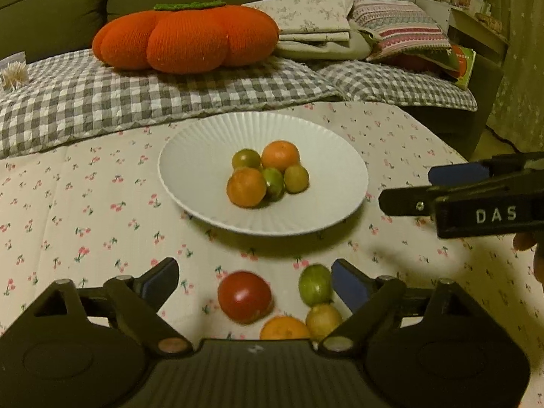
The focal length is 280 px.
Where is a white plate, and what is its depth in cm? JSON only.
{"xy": [194, 161], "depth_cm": 29.2}
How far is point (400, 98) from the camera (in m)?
0.549
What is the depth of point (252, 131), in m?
0.348
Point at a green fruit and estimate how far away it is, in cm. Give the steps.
Position in the image: (247, 158)
Edge pixels: (231, 159), (260, 158)
Apparent size = sqrt((260 - 231)**2 + (159 - 158)**2) = 29 px
Real size ~ 3.1 cm
Distance from the camera = focal length * real size / apparent size = 280 * 3.1 / 29 = 29.9 cm
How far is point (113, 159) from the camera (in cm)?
32.7
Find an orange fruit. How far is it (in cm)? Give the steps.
Position in the image: (247, 187)
Edge pixels: (226, 187), (266, 187)
Apparent size = 266 - 226 = 40 px
Real size ~ 3.6 cm
Distance from the camera = focal length * real size / apparent size = 280 * 3.6 / 40 = 25.2 cm
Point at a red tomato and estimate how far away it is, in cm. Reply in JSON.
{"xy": [243, 294], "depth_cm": 17.6}
